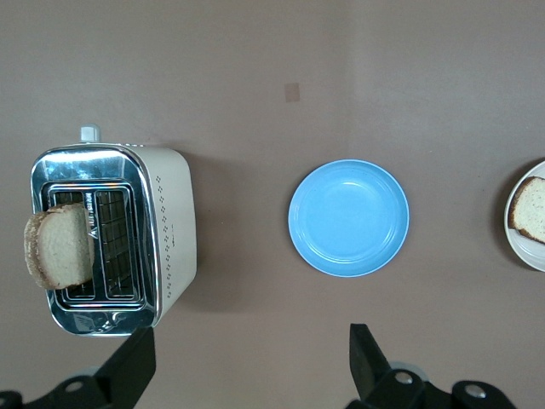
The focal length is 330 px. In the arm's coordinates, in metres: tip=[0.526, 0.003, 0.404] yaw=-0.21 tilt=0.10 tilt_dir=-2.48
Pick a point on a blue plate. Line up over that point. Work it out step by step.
Blue plate: at (349, 208)
Spot straight below the gripper: (285, 204)
Offset right in the picture ≈ 0.109 m
Offset up in the picture ≈ -0.005 m
Picture right, in the arm's axes = (cos(yaw), sin(yaw)) = (cos(-0.21), sin(-0.21)) = (0.978, -0.208)
Picture up, in the arm's axes = (-sin(yaw), cos(yaw)) = (0.208, 0.978)
Move = offset right × picture right + offset up × picture up = 0.109 × (0.978, -0.208) + (-0.005) × (0.208, 0.978) = (0.106, -0.028) m
Goal = tip + move = (0.526, 0.003) + (0.106, -0.028) = (0.632, -0.025) m
Length of the move = √(0.106² + (-0.028)²) = 0.110 m
Lined up already (within 0.02 m)? 0.110 ≥ 0.02, so no
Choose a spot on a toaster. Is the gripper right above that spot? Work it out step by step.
Toaster: at (133, 189)
Spot straight below the gripper: (285, 204)
Offset right in the picture ≈ -0.175 m
Offset up in the picture ≈ 0.049 m
Picture right, in the arm's axes = (cos(yaw), sin(yaw)) = (cos(-0.21), sin(-0.21)) = (0.978, -0.208)
Picture up, in the arm's axes = (-sin(yaw), cos(yaw)) = (0.208, 0.978)
Move = offset right × picture right + offset up × picture up = -0.175 × (0.978, -0.208) + 0.049 × (0.208, 0.978) = (-0.161, 0.084) m
Goal = tip + move = (0.526, 0.003) + (-0.161, 0.084) = (0.365, 0.087) m
Length of the move = √((-0.161)² + 0.084²) = 0.182 m
Lined up (within 0.02 m)? 0.182 ≥ 0.02, so no
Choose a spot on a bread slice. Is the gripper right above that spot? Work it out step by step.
Bread slice: at (60, 250)
Spot straight below the gripper: (285, 204)
Offset right in the picture ≈ -0.257 m
Offset up in the picture ≈ -0.020 m
Picture right, in the arm's axes = (cos(yaw), sin(yaw)) = (cos(-0.21), sin(-0.21)) = (0.978, -0.208)
Picture up, in the arm's axes = (-sin(yaw), cos(yaw)) = (0.208, 0.978)
Move = offset right × picture right + offset up × picture up = -0.257 × (0.978, -0.208) + (-0.020) × (0.208, 0.978) = (-0.256, 0.034) m
Goal = tip + move = (0.526, 0.003) + (-0.256, 0.034) = (0.270, 0.037) m
Length of the move = √((-0.256)² + 0.034²) = 0.258 m
Lined up (within 0.02 m)? 0.258 ≥ 0.02, so no
